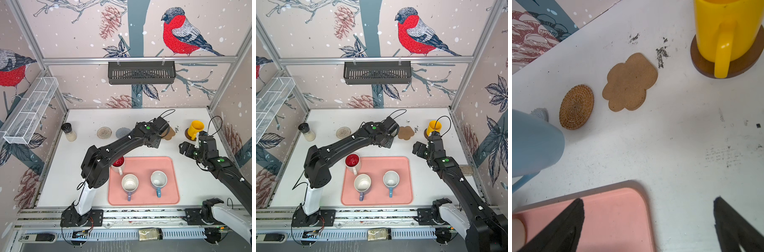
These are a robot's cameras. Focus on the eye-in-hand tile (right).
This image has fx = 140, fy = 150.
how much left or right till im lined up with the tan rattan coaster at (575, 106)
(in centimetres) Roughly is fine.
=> left 18cm
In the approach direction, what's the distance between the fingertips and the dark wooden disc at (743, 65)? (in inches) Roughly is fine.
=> 7in
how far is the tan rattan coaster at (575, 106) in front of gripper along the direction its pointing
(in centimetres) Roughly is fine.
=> 26cm
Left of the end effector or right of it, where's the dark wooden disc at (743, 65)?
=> right
